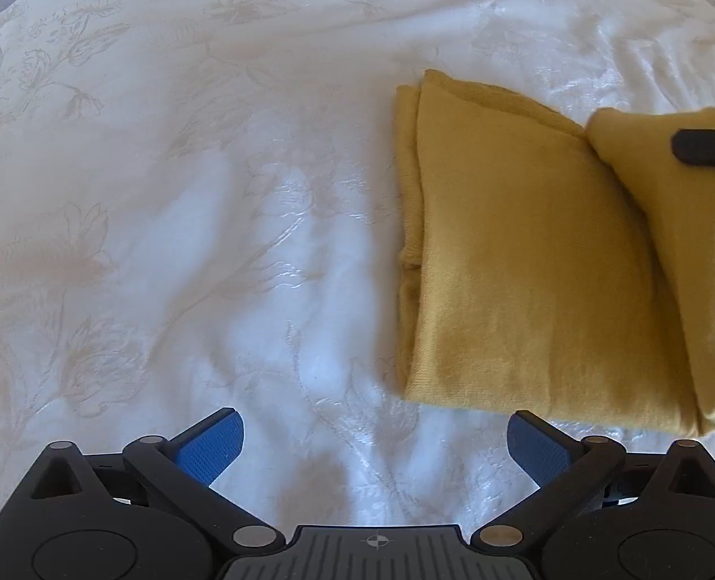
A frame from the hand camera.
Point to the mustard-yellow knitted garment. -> (x=522, y=257)
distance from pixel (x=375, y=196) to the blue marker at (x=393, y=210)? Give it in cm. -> blue marker not found
